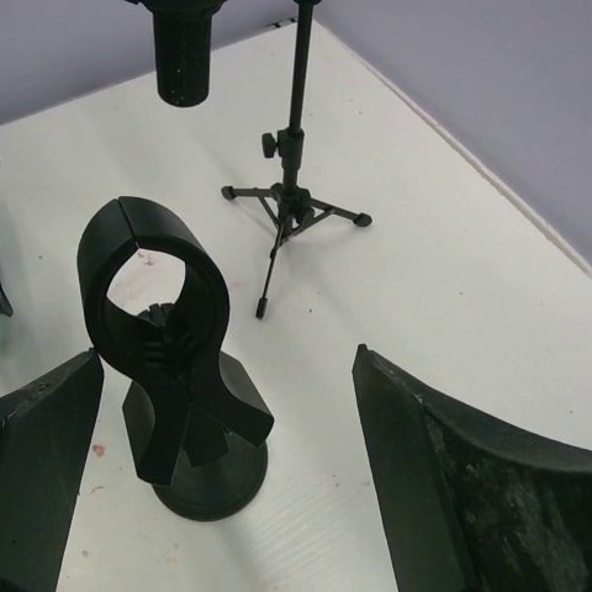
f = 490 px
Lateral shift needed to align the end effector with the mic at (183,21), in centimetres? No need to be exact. 3 cm to the left.
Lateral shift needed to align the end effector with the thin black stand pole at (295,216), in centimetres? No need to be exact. 6 cm to the right.
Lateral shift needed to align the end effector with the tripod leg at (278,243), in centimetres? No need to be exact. 4 cm to the right.
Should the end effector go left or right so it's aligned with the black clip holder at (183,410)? Left.
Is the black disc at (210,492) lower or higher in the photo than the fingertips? Lower.
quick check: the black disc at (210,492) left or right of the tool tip Left.
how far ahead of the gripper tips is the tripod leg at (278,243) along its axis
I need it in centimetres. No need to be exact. 28 cm.
